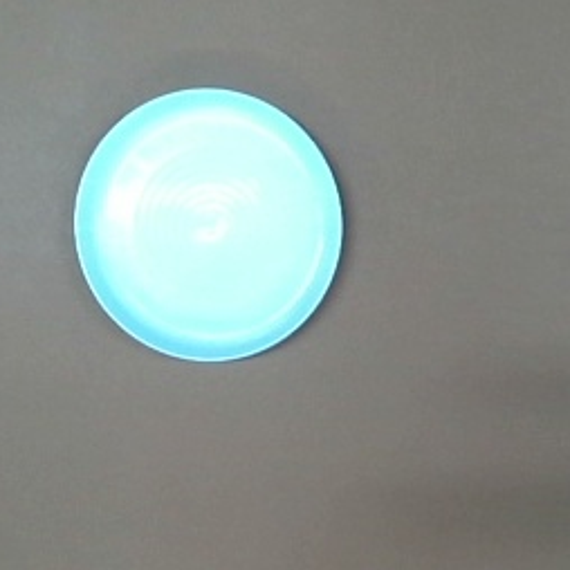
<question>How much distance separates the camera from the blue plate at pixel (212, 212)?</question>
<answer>Maybe 0.606 meters.</answer>
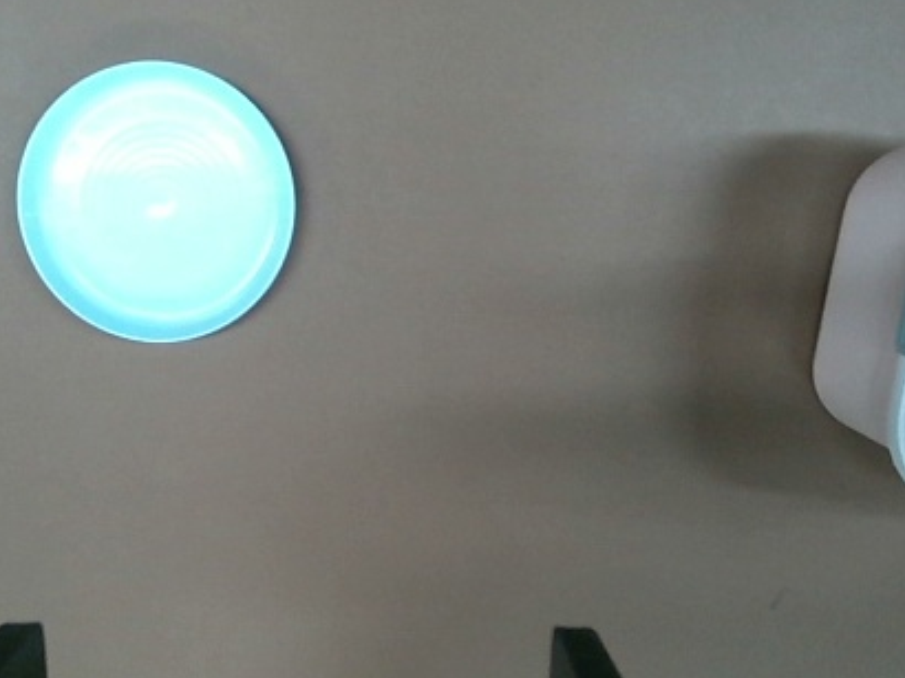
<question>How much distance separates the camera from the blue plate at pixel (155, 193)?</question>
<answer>Maybe 0.576 meters.</answer>
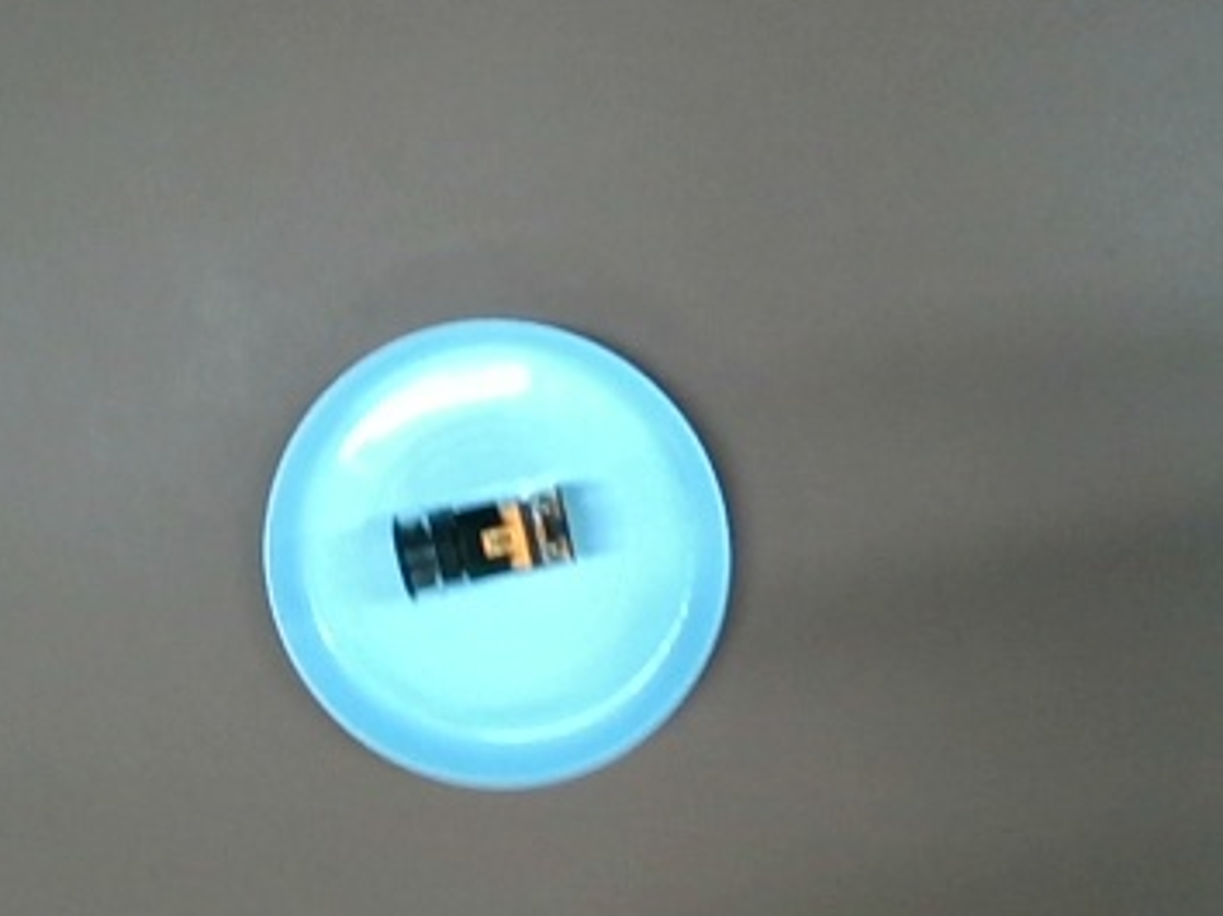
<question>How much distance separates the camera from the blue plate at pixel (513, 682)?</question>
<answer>Maybe 0.547 meters.</answer>
